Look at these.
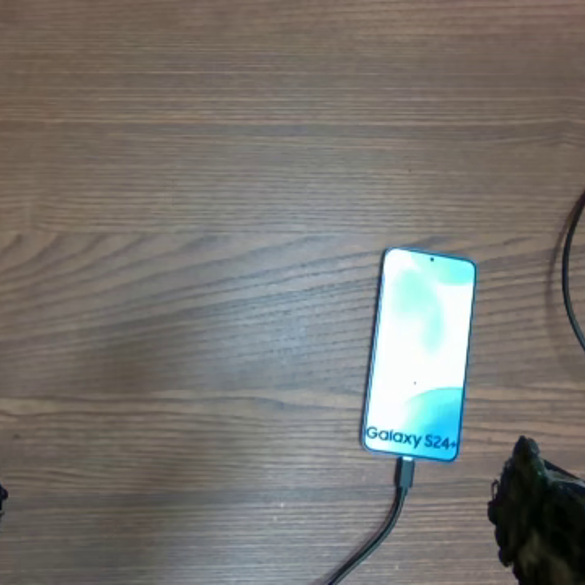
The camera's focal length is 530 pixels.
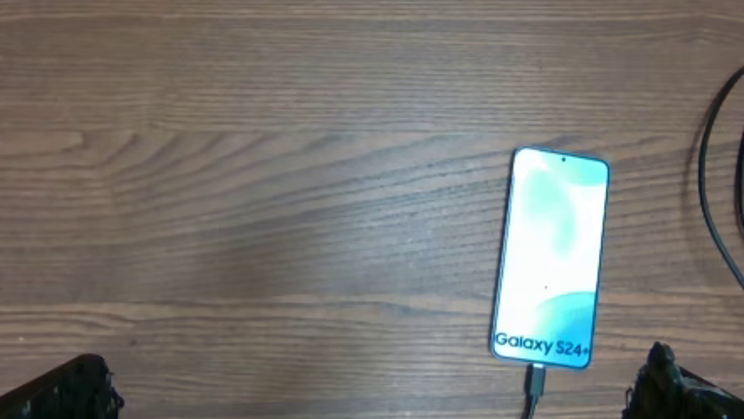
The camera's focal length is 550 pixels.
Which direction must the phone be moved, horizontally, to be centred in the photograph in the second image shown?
Left.
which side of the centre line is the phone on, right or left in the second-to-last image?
Right.
